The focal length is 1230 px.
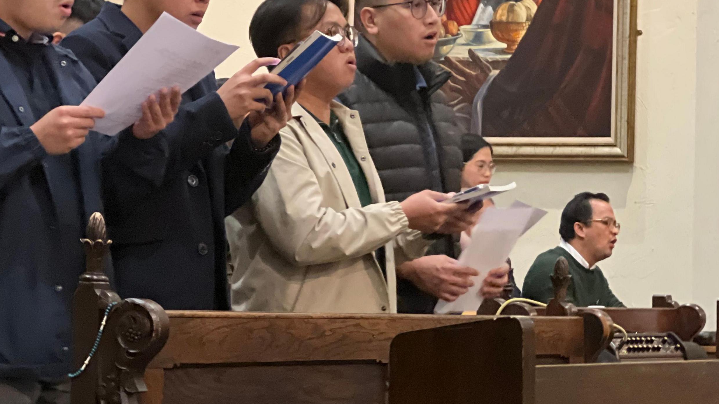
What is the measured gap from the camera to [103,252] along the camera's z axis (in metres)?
2.26

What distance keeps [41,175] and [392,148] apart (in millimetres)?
1412

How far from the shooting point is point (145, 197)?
2.68 metres

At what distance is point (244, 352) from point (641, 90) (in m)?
5.85

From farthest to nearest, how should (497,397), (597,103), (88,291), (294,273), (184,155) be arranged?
(597,103)
(294,273)
(184,155)
(88,291)
(497,397)

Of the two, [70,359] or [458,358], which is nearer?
[458,358]

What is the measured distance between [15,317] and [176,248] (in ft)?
1.80

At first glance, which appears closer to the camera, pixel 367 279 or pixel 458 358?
pixel 458 358

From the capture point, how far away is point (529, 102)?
25.6 ft

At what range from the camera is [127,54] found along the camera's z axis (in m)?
2.40

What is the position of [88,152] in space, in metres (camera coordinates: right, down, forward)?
(-0.56, -0.10, 2.54)

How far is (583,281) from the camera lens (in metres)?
6.07

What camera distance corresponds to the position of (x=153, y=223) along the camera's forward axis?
2.70 metres

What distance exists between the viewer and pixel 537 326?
315cm

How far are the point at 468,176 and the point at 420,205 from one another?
1682 mm

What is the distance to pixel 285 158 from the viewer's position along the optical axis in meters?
3.18

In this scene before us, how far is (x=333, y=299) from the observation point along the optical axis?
3222 mm

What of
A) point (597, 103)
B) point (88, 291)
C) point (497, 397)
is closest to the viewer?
point (497, 397)

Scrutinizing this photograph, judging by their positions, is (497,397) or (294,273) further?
(294,273)

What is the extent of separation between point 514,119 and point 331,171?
4.66m

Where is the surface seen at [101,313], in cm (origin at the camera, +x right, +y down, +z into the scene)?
(-45, 20, 218)

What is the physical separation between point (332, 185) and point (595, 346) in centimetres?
82

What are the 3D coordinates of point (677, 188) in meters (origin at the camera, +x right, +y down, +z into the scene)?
(2.01, -0.09, 7.74)
